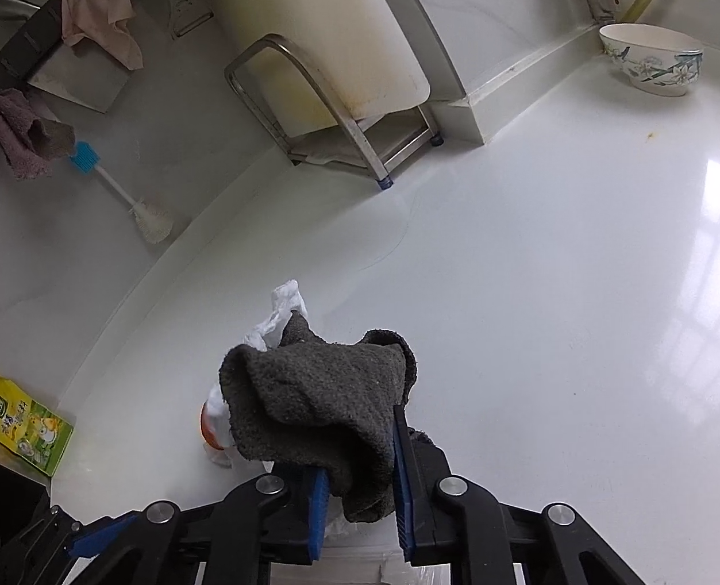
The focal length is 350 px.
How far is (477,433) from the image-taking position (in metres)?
0.14

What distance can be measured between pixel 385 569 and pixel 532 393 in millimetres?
103

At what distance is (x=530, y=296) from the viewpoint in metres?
0.17

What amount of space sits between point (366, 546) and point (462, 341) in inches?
4.41

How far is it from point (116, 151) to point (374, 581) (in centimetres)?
48.3

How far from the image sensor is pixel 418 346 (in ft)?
0.61

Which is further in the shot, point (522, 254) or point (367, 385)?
point (522, 254)

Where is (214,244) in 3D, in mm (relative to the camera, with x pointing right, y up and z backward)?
(-189, 67, -435)

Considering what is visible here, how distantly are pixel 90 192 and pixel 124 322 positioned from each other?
189mm

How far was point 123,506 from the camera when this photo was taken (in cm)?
22.8

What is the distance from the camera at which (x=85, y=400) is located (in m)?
0.41

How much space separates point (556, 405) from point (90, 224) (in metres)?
0.51

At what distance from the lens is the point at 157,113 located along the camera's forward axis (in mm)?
342

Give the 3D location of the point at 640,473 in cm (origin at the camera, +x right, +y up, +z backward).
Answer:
(11.3, -6.7, -9.3)

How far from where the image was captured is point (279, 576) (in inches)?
5.32

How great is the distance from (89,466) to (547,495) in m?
0.47

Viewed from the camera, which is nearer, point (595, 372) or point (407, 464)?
point (407, 464)

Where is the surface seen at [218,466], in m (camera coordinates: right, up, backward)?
(-0.096, -0.114, -0.203)

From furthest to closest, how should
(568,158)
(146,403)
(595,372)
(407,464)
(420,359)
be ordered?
(146,403) > (568,158) > (420,359) > (595,372) > (407,464)

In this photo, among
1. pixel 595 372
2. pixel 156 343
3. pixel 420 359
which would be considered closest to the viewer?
pixel 595 372

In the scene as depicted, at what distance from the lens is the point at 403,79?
0.19 meters

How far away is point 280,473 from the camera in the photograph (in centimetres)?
8.2
